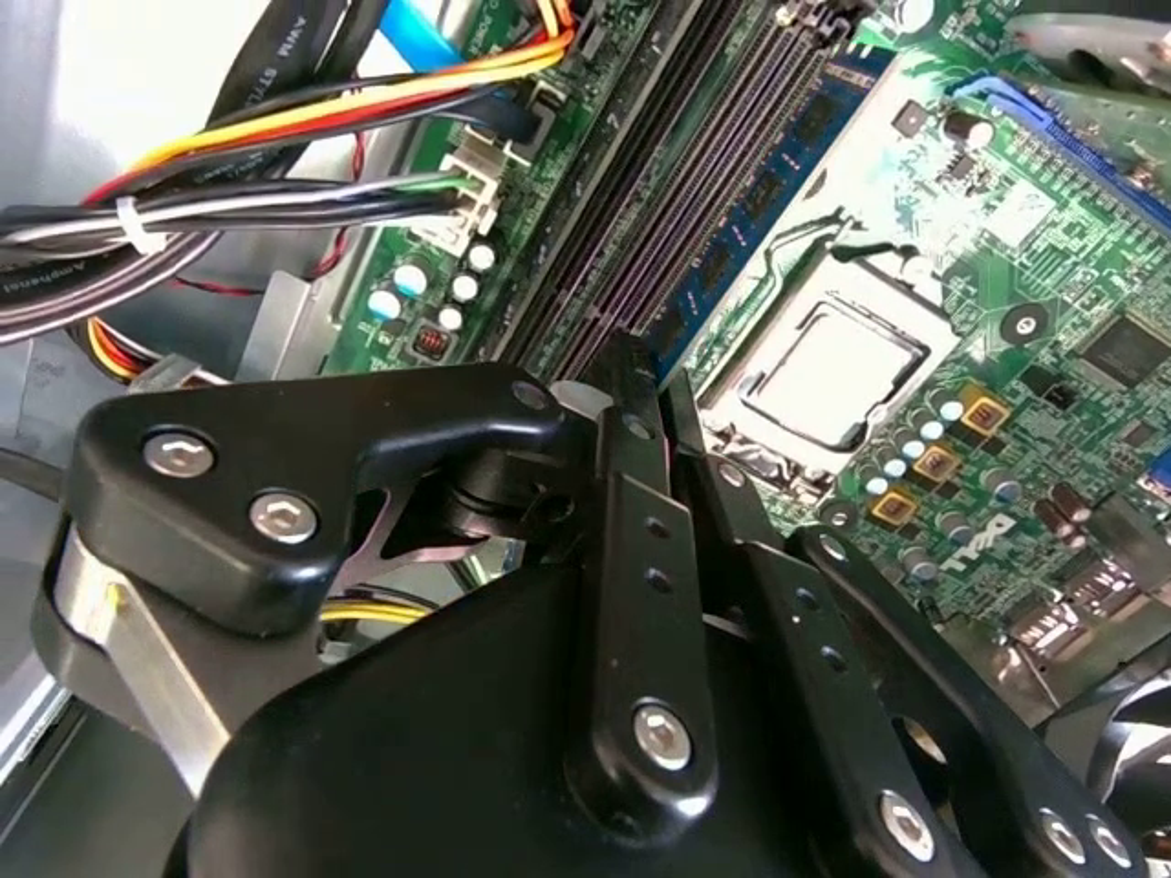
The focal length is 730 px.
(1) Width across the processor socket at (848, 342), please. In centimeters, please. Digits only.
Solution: 5.5
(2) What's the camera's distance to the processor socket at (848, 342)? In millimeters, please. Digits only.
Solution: 186
